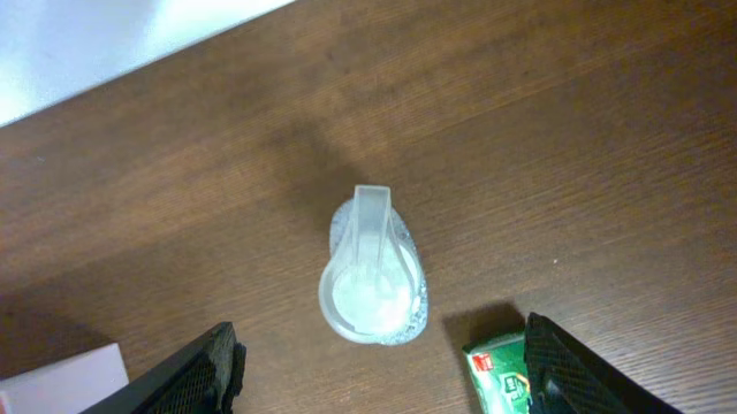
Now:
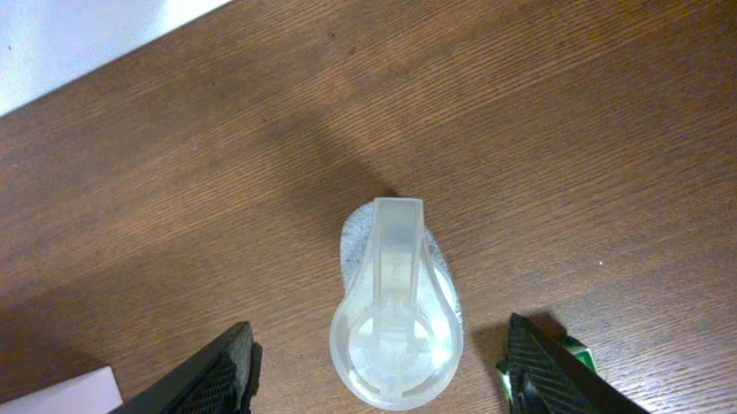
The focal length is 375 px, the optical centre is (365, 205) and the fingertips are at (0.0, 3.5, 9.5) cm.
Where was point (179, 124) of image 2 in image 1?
[191, 127]
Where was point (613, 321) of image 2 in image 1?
[564, 312]
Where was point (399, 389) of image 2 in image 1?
[368, 325]
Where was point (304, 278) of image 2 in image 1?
[298, 268]
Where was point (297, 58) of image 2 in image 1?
[299, 75]
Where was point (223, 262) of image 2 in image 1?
[225, 251]
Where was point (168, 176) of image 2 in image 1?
[180, 173]
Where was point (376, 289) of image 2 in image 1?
[354, 255]
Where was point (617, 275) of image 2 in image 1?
[569, 272]
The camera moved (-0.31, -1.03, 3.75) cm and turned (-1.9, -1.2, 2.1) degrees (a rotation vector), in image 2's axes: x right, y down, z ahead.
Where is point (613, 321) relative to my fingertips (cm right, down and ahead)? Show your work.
Same point in image 1: (564, 312)
Lens distortion: small
Without the rotation = (564, 312) rotated by (1.9, 1.2, -2.1) degrees = (576, 292)
Disparity in x = 576 - 613 = -37 px
Pixels from centre = 576 - 365 = 211 px
Depth = (focal length · move right - pixels from centre · move ahead) / disparity = (375 · (-0.31) - 211 · 3.75) / (-37) = (-116.25 - 791.25) / (-37) = -907.5 / (-37) = 24.5 cm
Right of the camera ≈ 16.4 cm
Down from the camera ≈ 7.7 cm
Offset = (right, down, depth) - fingertips = (16.4, 7.7, 24.5) - (0.0, 3.5, 9.5) = (16.4, 4.2, 15.0) cm
Would the fingertips close on that exact spot? no
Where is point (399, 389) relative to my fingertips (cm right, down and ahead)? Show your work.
Same point in image 1: (368, 325)
Lens distortion: small
Without the rotation = (368, 325) rotated by (1.9, 1.2, -2.1) degrees = (380, 311)
Disparity in y = 311 - 389 = -78 px
Pixels from centre = 311 - 205 = 106 px
Depth = (focal length · move down - pixels from centre · move ahead) / disparity = (375 · (-1.03) - 106 · 3.75) / (-78) = (-386.25 - 397.5) / (-78) = -783.75 / (-78) = 10.0 cm
Right of the camera = (x - centre x) · depth / focal length = (399 - 365) · 10.0 / 375 = 0.9 cm
Down from the camera = (y - centre y) · depth / focal length = (389 - 205) · 10.0 / 375 = 4.9 cm
Offset = (right, down, depth) - fingertips = (0.9, 4.9, 10.0) - (0.0, 3.5, 9.5) = (0.9, 1.4, 0.5) cm
Would the fingertips close on that exact spot? maybe
